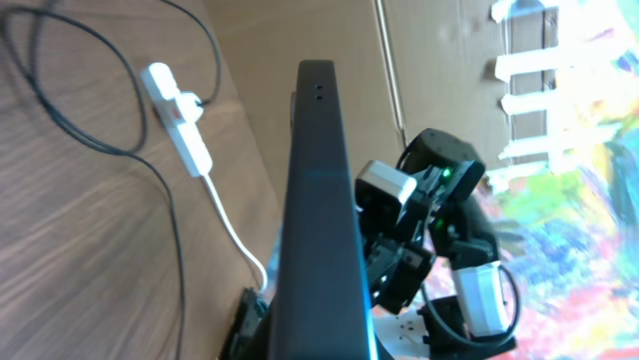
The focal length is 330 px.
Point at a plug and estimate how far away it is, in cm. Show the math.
Location: (176, 104)
Edges: (156, 63), (211, 168)
Size in the image = √((211 − 156)² + (168 − 63)²) = 119 px
True size ≈ 20.9 cm
Depth = focal length × true size ÷ size in the image = 330 × 20.9 ÷ 119 = 58.0 cm
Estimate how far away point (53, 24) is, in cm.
39.8
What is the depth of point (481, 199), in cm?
106.2
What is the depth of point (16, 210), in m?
0.312
